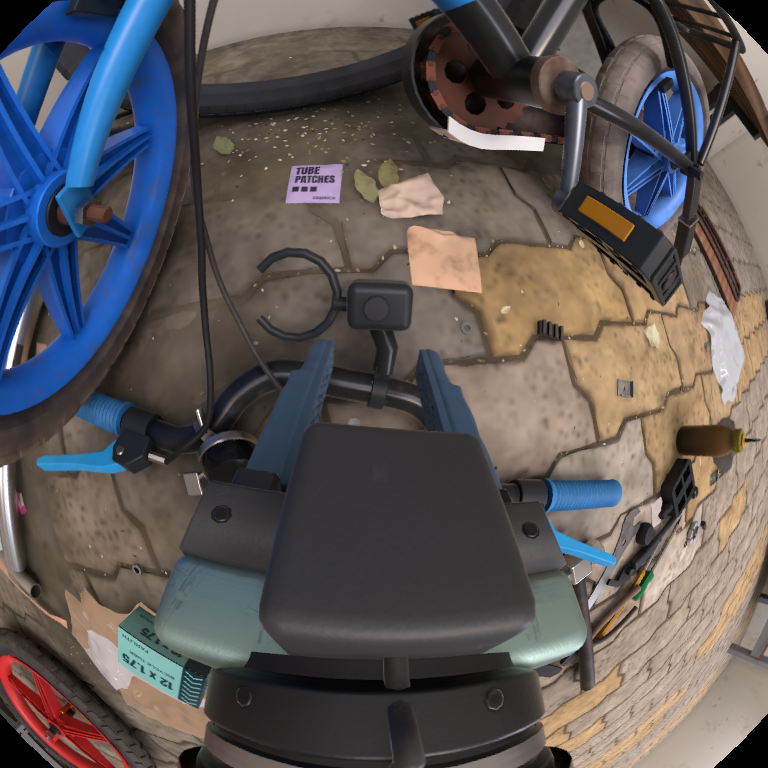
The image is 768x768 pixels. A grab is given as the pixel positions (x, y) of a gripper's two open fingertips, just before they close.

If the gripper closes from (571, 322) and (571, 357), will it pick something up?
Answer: No

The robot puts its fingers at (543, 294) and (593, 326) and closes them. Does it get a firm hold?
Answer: No

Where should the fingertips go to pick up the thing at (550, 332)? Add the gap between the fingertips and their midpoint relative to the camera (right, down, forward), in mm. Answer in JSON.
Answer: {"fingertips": [[547, 349], [548, 313]], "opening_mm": 37, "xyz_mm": [157, -51, 260]}

